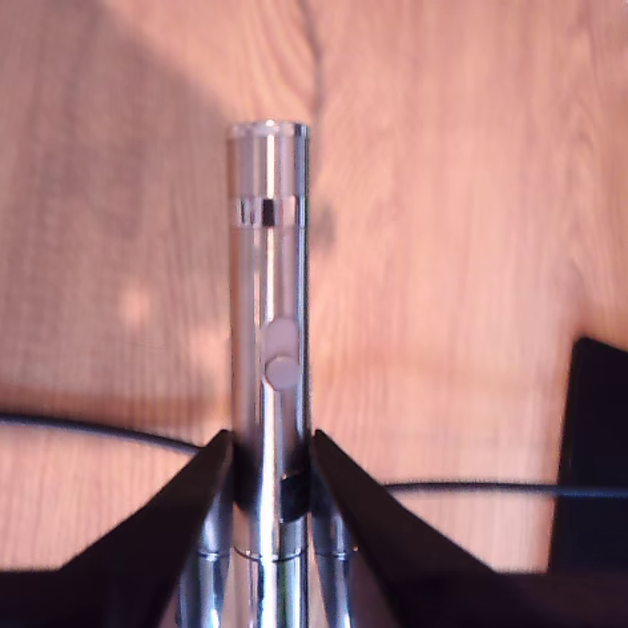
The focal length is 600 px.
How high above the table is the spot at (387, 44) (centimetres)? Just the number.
0.0
